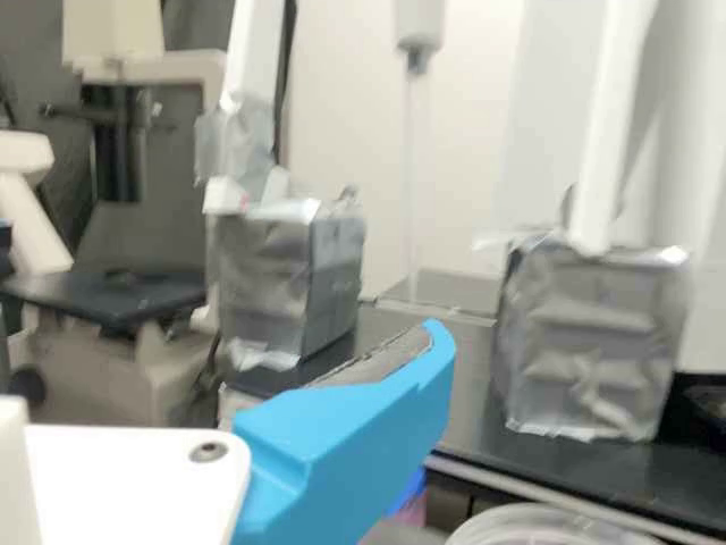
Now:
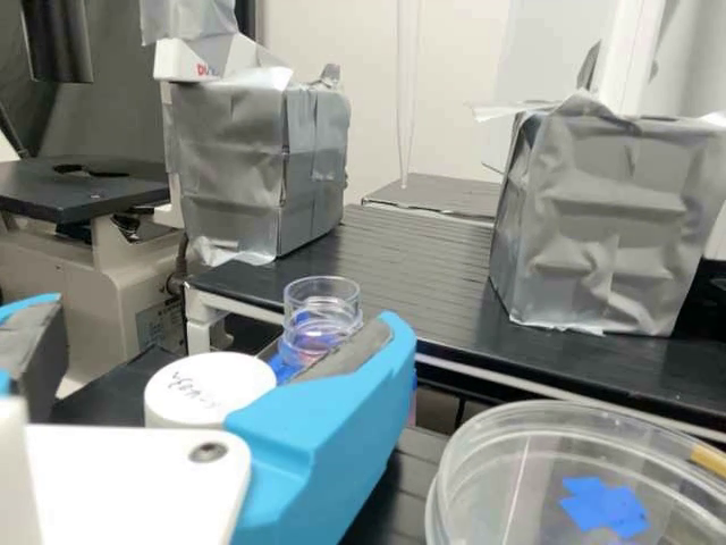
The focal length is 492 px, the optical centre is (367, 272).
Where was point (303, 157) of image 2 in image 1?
[326, 272]
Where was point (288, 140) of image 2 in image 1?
[314, 258]
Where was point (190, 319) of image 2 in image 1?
[222, 418]
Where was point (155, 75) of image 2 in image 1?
[205, 208]
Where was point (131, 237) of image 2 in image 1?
[168, 335]
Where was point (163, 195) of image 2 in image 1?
[200, 298]
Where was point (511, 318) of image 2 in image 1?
[507, 425]
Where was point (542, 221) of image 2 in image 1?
[532, 338]
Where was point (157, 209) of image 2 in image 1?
[195, 311]
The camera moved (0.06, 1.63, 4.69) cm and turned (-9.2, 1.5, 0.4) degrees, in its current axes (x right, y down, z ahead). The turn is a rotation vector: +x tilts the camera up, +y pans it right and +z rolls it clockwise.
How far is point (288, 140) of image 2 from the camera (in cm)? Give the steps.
Match in image 1: (314, 258)
Lens distortion: small
Without the rotation = (314, 258) rotated by (9.2, -1.5, -0.4) degrees = (299, 178)
Parallax in y = 178 - 140 = 38 px
Pixels from centre = 178 - 272 = -94 px
Depth = (focal length * move down - pixels from centre * move ahead) / parallax = (492 * 1.63 - (-94) * 4.69) / 38 = (801.96 - (-440.86)) / 38 = 1242.82 / 38 = 32.7 cm
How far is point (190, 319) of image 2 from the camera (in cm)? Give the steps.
Match in image 1: (222, 418)
Lens distortion: small
Without the rotation = (222, 418) rotated by (9.2, -1.5, -0.4) degrees = (214, 337)
Parallax in x = 214 - 190 = 24 px
Pixels from centre = 214 - 367 = -153 px
Depth = (focal length * move right - pixels from centre * move ahead) / parallax = (492 * 0.06 - (-153) * 4.69) / 24 = (29.52 - (-717.57)) / 24 = 747.09 / 24 = 31.1 cm
